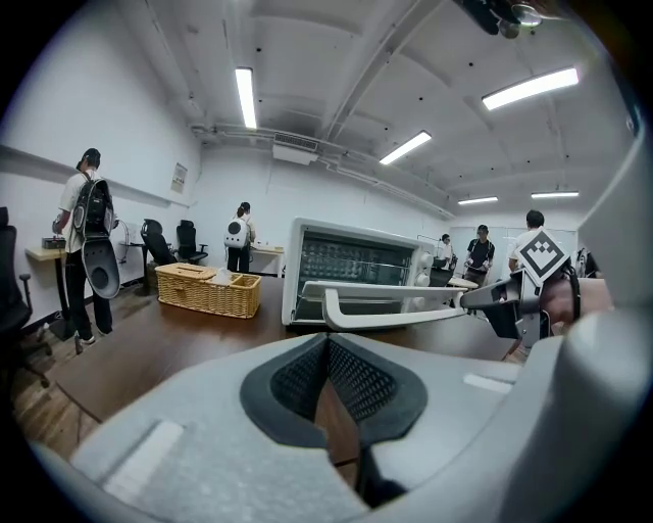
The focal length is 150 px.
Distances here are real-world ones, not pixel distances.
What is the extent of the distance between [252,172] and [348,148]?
223.7cm

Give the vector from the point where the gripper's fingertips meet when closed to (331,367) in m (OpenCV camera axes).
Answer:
(-0.003, 0.025, -0.012)

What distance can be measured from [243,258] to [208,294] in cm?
229.7

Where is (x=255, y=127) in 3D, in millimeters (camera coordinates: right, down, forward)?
(-1176, -2253, 2004)

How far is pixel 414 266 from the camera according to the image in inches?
15.98

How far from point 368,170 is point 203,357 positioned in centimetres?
450.3

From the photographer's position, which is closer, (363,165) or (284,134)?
(284,134)

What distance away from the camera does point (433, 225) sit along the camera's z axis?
15.762 ft

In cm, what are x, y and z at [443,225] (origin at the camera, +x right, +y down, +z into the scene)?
(451.8, -131.3, 496.4)

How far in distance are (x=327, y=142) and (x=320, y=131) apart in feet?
1.65

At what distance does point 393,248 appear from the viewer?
43.6cm

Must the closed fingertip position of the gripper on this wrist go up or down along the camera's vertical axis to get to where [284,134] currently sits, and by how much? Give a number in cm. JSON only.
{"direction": "up", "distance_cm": 251.8}

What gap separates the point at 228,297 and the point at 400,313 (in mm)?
489

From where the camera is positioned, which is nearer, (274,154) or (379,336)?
(379,336)

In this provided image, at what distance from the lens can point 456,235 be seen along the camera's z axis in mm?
4619

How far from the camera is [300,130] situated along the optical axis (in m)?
2.81

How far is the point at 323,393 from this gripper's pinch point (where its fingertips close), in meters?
0.17

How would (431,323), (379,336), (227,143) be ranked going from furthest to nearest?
(227,143), (431,323), (379,336)

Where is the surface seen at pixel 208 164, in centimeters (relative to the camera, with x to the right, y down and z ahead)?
(-276.2, -225.3, 280.0)

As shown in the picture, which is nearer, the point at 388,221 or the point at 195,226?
the point at 195,226

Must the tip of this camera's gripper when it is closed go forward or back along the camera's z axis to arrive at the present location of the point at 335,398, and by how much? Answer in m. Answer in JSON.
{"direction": "forward", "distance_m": 0.073}

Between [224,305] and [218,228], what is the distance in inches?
141.15

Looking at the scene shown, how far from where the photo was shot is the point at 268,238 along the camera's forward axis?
11.291 ft

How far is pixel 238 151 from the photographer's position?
2.97 meters

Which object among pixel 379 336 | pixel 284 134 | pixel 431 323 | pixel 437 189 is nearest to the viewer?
pixel 379 336

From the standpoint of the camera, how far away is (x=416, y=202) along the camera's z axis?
14.532 feet

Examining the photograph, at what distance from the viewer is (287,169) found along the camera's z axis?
3371 millimetres
